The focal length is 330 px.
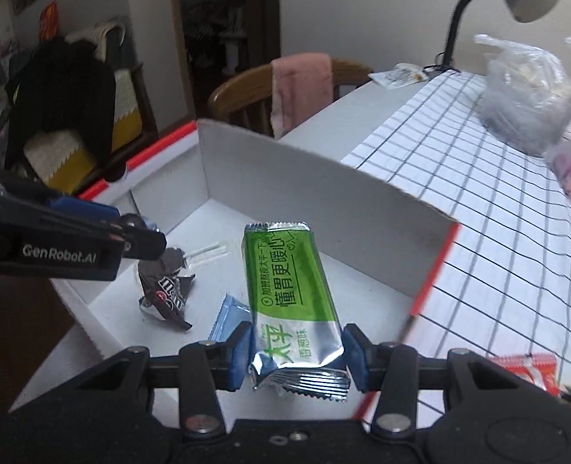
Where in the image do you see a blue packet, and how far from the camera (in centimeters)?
(230, 316), 25.8 centimeters

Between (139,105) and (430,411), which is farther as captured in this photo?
(139,105)

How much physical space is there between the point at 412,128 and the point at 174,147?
409 mm

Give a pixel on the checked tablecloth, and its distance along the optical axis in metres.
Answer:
(502, 200), 0.393 metres

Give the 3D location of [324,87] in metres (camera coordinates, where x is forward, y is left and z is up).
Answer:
(0.752, -0.094, 0.362)

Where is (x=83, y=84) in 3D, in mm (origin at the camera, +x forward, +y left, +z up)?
(1243, 988, 736)

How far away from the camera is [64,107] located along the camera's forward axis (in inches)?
46.90

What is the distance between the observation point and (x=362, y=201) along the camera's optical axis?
10.32 inches

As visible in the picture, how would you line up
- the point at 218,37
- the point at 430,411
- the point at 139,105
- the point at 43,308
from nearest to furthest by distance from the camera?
the point at 430,411
the point at 43,308
the point at 139,105
the point at 218,37

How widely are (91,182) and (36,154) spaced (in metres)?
0.405

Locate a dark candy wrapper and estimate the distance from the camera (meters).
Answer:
(164, 295), 0.260 meters

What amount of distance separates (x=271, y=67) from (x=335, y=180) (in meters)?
0.554

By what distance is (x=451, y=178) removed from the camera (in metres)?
0.426

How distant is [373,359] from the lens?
9.5 cm

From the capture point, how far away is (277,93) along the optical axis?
73.9 centimetres

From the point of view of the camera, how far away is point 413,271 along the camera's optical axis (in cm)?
26.8

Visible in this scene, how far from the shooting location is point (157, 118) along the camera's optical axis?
1.879 meters

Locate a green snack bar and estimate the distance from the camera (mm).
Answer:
(287, 279), 160 mm

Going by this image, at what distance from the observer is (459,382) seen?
66 millimetres

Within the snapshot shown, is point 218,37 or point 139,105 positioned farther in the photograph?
point 218,37

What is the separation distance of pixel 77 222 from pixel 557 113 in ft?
2.255
